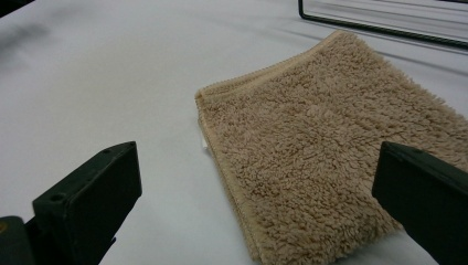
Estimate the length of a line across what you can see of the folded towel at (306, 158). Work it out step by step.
Physical span ~ 14.2 cm
Opposite edges: (227, 192), (441, 101)
Span in pixels = sqrt((441 - 227)**2 + (192 - 101)**2) = 233 px
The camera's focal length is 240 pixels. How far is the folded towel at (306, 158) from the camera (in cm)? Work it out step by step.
Depth = focal length * physical span / span in pixels = 240 * 14.2 / 233 = 14.6 cm
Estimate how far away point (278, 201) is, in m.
0.130
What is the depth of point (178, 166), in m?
0.169
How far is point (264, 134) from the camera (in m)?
0.156
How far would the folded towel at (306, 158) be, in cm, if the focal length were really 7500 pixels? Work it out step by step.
Depth = focal length * physical span / span in pixels = 7500 * 14.2 / 233 = 457.1 cm
